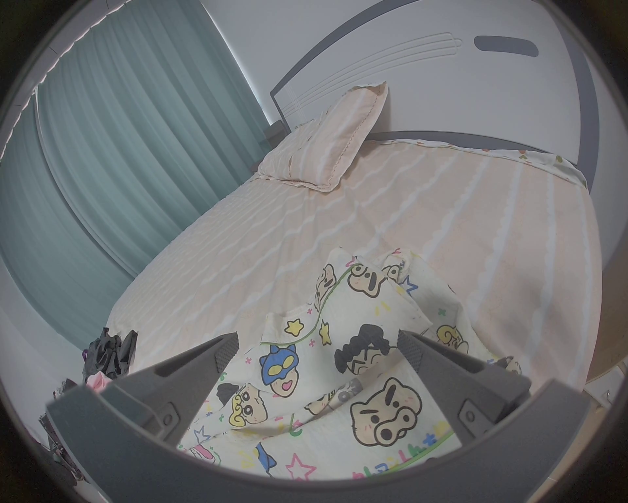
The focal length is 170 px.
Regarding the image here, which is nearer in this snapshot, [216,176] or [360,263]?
[360,263]

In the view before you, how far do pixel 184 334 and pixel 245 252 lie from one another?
0.695 feet

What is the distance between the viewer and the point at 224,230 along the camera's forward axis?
53.1cm

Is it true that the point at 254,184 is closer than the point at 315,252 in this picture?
No

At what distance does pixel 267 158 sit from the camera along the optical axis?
79.4 centimetres

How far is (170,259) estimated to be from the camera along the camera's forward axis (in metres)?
0.650

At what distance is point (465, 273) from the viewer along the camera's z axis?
0.485 feet

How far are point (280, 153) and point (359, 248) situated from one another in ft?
2.114

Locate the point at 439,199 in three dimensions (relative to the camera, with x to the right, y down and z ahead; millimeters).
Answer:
(210, -86, 237)

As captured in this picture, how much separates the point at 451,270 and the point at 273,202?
0.474 m

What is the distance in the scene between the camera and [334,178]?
0.417 m

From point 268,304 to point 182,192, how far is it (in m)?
1.400

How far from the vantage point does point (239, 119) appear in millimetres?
1117

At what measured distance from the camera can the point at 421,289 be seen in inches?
5.40

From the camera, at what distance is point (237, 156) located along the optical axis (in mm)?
1246

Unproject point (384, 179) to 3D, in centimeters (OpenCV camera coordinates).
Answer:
(15.8, -16.0, 34.4)

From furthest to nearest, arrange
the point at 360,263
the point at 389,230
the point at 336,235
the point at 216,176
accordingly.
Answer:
1. the point at 216,176
2. the point at 336,235
3. the point at 389,230
4. the point at 360,263

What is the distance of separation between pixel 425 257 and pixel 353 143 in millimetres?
404

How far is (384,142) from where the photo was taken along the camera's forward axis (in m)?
0.514

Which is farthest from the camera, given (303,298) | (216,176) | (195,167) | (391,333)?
(216,176)

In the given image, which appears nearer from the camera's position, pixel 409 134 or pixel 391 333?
pixel 391 333

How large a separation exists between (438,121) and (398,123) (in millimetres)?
150

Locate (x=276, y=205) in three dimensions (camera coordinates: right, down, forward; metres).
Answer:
(-0.107, -0.131, 0.470)
